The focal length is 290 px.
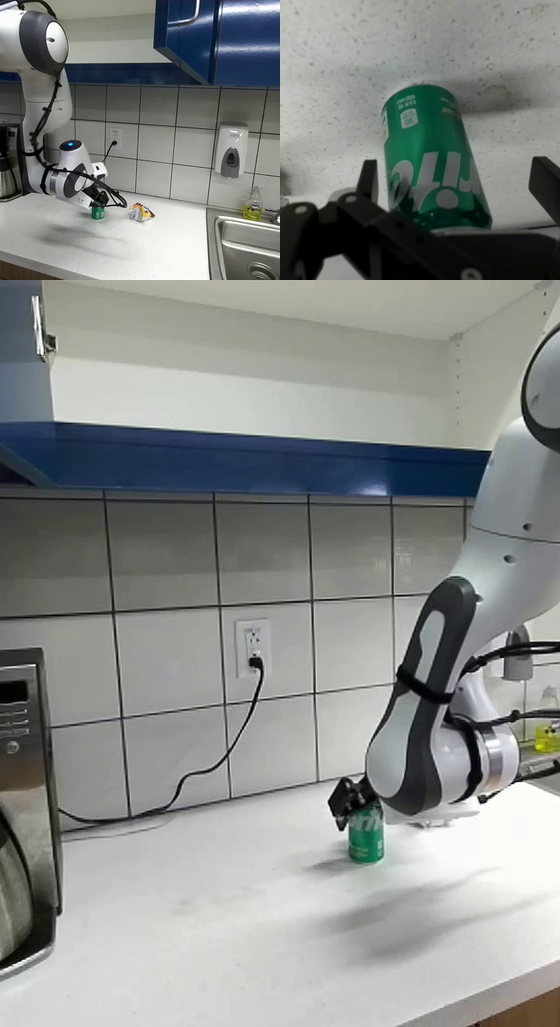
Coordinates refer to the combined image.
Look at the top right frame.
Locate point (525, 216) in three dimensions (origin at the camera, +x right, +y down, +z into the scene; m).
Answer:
(0.162, 0.118, 0.452)

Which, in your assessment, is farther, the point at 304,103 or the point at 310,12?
the point at 304,103

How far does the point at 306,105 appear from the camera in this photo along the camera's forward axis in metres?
0.195

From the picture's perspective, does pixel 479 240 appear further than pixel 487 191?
No

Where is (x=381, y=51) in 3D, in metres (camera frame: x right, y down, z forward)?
(-0.023, -0.053, 0.169)

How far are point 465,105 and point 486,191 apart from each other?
167mm

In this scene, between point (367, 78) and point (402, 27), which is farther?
point (367, 78)

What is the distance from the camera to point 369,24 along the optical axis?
154mm

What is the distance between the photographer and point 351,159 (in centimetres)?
25.6

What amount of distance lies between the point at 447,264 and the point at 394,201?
0.272 ft

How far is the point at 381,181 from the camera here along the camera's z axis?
29.6 cm

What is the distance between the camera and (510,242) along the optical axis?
0.310 ft

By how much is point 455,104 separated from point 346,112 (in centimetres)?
7.9

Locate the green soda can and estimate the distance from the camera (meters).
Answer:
(429, 144), 0.163 meters

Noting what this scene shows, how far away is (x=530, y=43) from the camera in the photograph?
182 millimetres

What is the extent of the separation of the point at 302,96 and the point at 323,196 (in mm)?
151

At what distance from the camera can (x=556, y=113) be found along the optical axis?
246 millimetres

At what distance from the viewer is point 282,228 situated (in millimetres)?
94
